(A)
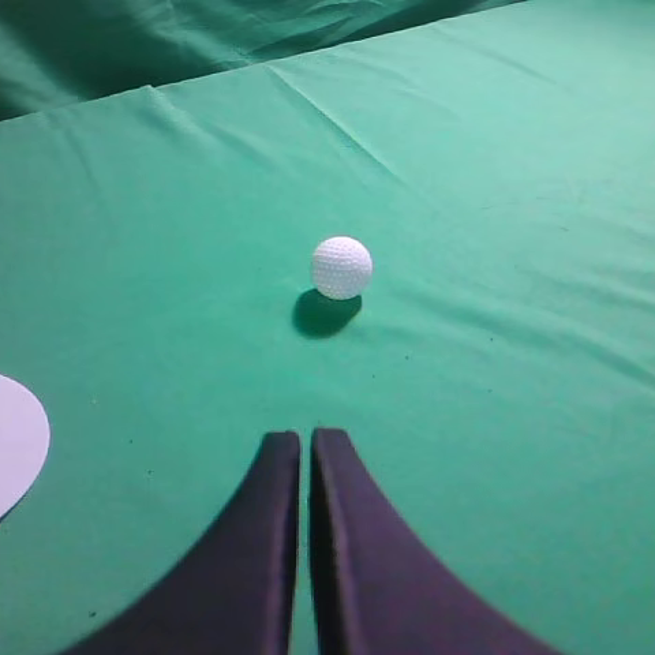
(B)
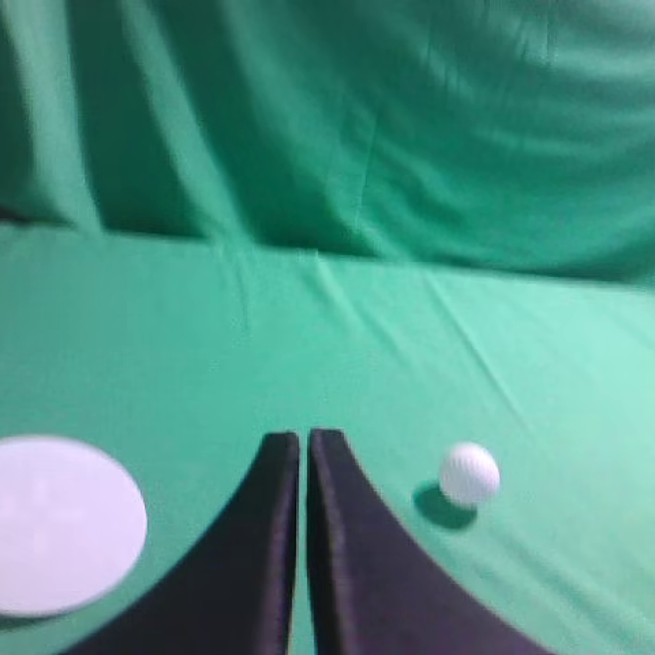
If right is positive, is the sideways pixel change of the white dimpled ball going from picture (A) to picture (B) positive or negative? Positive
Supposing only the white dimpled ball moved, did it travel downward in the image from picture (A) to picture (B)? Yes
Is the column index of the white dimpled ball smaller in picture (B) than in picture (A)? No
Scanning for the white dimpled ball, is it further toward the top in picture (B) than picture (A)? No
